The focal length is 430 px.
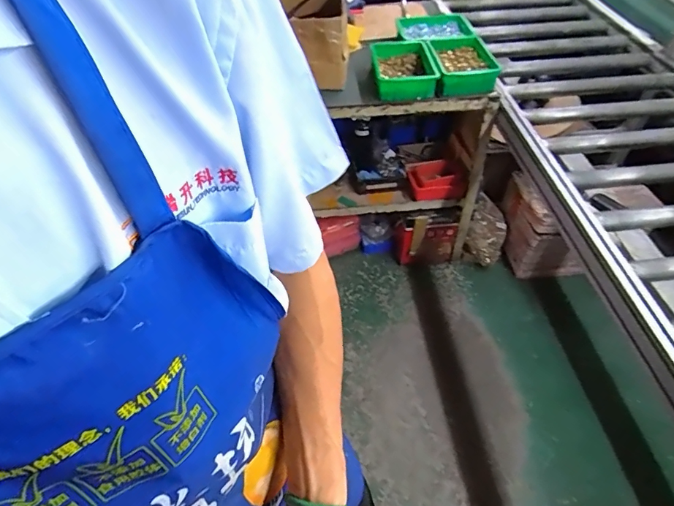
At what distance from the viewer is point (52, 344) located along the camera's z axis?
192mm

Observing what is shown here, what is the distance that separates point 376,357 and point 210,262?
132.0 cm

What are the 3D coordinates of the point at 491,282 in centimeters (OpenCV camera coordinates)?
(62.6, 12.0, 175.3)

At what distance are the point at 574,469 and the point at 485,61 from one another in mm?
1241

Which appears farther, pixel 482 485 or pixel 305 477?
pixel 482 485

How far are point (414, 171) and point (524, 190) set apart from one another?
1.364 ft

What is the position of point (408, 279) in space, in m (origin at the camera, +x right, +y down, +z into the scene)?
(0.290, 0.109, 1.763)

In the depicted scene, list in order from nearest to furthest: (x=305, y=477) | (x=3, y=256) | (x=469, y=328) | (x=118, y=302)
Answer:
(x=3, y=256) < (x=118, y=302) < (x=305, y=477) < (x=469, y=328)

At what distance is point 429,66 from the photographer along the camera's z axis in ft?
4.180

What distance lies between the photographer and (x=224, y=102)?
22.9cm

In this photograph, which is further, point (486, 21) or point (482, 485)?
point (486, 21)

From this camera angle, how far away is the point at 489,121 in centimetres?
136.4

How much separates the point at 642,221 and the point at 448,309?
80.8 cm

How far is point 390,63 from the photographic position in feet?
4.530

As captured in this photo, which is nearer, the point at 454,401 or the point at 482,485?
the point at 482,485

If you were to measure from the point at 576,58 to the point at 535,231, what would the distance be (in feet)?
2.039

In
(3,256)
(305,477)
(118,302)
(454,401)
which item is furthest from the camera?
(454,401)

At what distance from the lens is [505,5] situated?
1614mm

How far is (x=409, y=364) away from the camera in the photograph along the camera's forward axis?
5.016 feet

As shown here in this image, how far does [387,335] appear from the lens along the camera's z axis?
1.597m

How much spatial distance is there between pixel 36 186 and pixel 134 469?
17.5 cm

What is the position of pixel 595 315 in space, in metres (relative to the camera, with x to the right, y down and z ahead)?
(0.927, 0.224, 1.552)

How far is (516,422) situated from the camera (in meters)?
1.411
